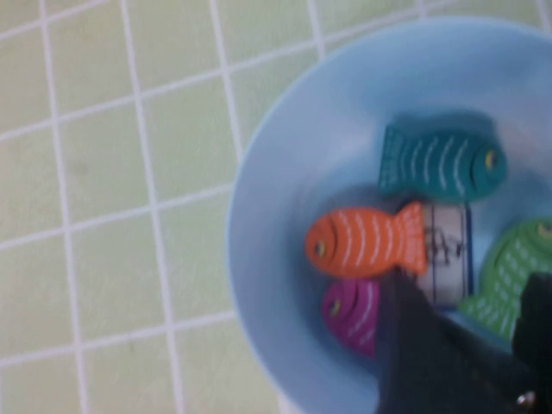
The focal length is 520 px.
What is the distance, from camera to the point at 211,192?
0.223 metres

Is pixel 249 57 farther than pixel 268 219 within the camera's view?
Yes

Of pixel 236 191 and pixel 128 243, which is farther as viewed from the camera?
pixel 128 243

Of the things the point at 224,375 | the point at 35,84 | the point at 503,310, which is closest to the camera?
the point at 503,310

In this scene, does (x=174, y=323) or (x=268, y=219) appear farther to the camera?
(x=174, y=323)

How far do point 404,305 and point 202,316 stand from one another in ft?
0.423

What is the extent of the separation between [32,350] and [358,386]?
14.5cm

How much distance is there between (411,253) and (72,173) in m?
0.156

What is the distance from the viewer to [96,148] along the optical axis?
24.1cm

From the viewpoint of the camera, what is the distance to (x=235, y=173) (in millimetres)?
222

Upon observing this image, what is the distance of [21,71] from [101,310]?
128 mm

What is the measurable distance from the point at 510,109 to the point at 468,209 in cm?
3.6

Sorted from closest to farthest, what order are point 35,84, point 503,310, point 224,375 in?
point 503,310 → point 224,375 → point 35,84

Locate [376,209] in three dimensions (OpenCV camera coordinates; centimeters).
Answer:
(4.1, -0.1, 19.8)

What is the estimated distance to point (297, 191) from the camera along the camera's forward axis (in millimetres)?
194

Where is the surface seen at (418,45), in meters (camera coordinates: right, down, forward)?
(0.048, -0.054, 0.170)

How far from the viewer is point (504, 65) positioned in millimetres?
168

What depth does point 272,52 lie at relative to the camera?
0.229 m

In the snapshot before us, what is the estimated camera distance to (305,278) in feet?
0.639

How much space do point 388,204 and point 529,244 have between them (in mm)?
49

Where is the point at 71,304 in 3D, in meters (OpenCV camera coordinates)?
(-0.086, 0.040, 0.229)

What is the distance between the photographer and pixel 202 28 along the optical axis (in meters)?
0.240

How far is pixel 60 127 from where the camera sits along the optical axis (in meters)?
0.248
